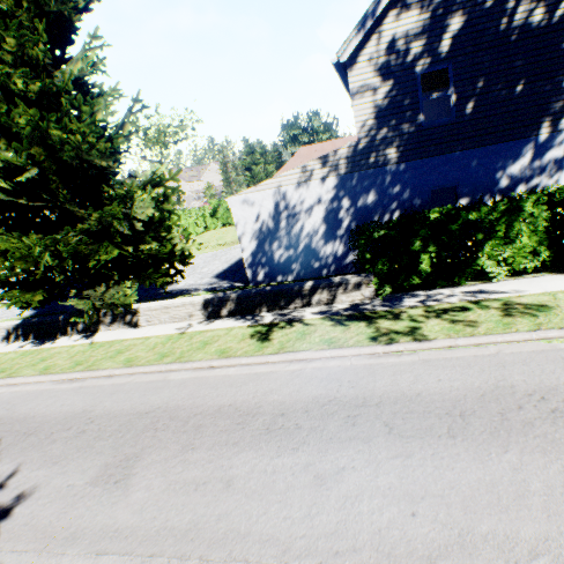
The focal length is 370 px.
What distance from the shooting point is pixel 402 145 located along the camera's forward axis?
39.6ft

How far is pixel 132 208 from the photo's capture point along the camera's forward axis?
11.5m

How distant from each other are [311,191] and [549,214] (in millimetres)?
7334

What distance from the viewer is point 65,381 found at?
32.2ft

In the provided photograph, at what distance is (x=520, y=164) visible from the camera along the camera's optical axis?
37.2ft

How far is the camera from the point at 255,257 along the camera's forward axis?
47.9 ft

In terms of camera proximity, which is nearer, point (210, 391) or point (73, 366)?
point (210, 391)

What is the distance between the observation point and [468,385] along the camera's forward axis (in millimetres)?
5789

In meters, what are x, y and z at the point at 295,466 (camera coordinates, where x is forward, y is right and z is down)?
(5.01, 0.20, 2.55)

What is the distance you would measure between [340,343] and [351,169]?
23.2ft

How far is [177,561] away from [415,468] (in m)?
2.96

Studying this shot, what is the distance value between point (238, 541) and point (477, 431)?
3.36 meters

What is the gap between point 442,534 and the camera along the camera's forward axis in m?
3.59

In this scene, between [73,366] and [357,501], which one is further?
[73,366]

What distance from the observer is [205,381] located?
26.4 ft

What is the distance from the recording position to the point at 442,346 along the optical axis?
7090mm

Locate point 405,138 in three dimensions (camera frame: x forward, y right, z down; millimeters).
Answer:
(11987, 4058, -4688)

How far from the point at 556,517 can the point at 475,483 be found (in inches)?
31.4

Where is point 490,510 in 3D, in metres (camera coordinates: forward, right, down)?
(3.70, 2.24, 2.44)

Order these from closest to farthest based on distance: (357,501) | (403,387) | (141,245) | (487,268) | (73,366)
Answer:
1. (357,501)
2. (403,387)
3. (487,268)
4. (73,366)
5. (141,245)

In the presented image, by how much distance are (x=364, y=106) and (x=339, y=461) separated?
36.0 feet

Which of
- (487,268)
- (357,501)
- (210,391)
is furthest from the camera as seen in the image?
(487,268)

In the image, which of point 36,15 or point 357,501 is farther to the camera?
point 36,15
